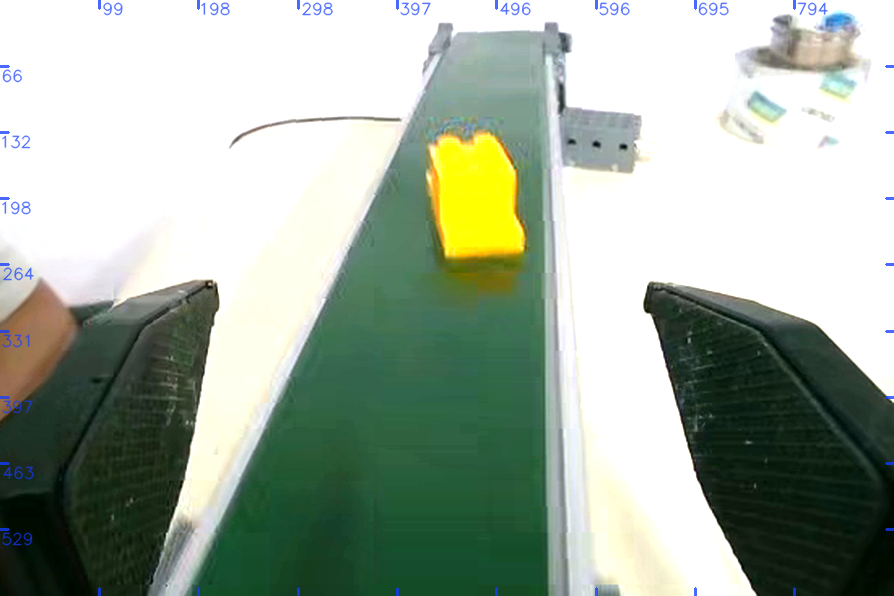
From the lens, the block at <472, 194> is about 25 cm away.
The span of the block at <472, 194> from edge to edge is 3 cm.
